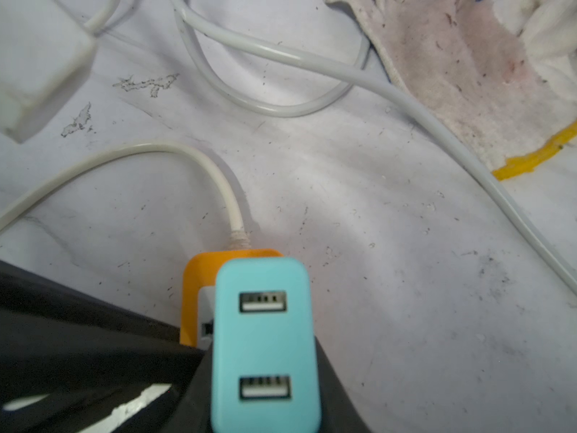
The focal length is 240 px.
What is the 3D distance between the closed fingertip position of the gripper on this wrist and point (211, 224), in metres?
0.074

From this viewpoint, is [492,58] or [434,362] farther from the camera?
[492,58]

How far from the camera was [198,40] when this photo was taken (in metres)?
0.182

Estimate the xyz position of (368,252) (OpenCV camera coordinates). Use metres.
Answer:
(0.045, 0.019, 0.150)

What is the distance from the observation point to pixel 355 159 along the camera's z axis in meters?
0.166

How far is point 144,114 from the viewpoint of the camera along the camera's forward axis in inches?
6.29

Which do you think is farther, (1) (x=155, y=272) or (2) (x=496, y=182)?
(2) (x=496, y=182)

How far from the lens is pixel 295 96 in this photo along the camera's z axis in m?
0.175

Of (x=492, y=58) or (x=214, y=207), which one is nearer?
(x=214, y=207)

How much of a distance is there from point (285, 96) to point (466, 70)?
0.120 m

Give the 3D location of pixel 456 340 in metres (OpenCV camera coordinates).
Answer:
(0.088, 0.061, 0.142)

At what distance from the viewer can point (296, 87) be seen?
177mm

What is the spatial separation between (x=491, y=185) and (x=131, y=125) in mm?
234

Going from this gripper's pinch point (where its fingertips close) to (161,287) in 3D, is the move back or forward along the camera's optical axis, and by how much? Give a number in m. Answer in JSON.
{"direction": "forward", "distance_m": 0.036}

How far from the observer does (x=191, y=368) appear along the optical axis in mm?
86

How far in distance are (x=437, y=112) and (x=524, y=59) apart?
6.3 centimetres

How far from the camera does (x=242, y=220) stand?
0.146 m

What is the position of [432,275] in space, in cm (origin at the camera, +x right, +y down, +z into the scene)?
(8.0, 3.1, 15.0)

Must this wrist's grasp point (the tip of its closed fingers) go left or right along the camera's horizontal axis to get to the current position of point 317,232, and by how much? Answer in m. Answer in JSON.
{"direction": "right", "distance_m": 0.029}

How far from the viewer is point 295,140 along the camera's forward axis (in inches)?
6.50

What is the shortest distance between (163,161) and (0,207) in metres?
0.102

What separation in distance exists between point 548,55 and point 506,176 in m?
0.098

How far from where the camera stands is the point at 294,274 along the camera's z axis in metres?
0.067

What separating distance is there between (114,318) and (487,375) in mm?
178

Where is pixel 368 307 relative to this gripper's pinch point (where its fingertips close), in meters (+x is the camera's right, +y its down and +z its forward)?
(0.055, -0.001, 0.046)
